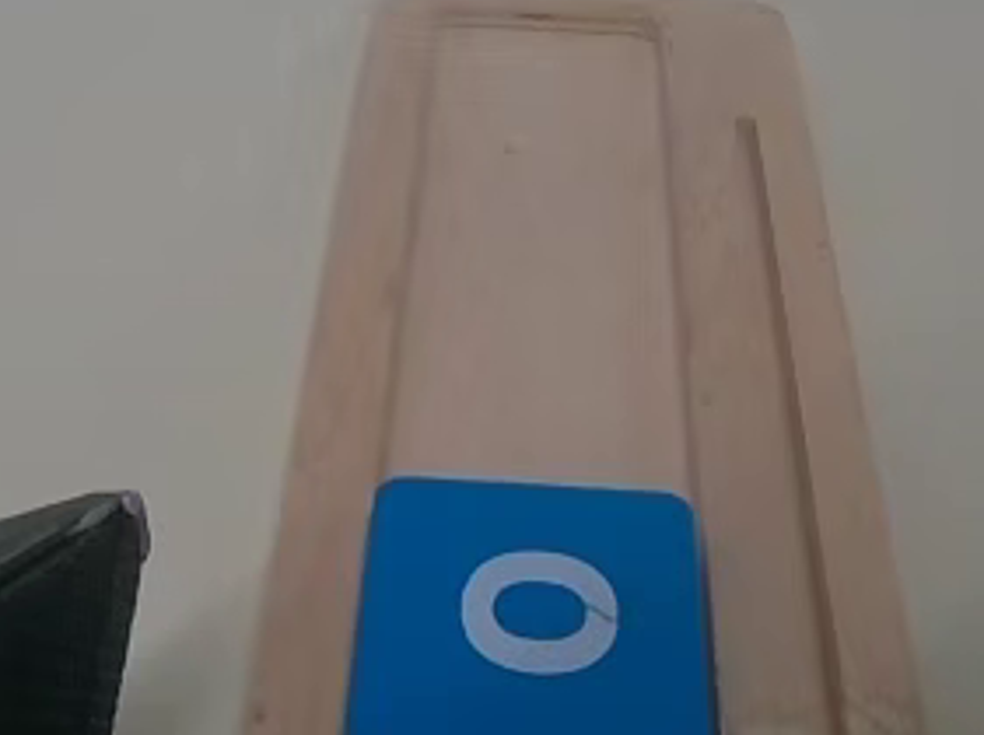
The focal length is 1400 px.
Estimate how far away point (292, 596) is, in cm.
13.1
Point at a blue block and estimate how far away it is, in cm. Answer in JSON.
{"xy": [530, 617], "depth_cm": 12.3}
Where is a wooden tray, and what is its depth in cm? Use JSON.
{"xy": [579, 274], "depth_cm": 16.7}
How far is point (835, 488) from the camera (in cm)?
14.1
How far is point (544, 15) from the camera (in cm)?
20.6
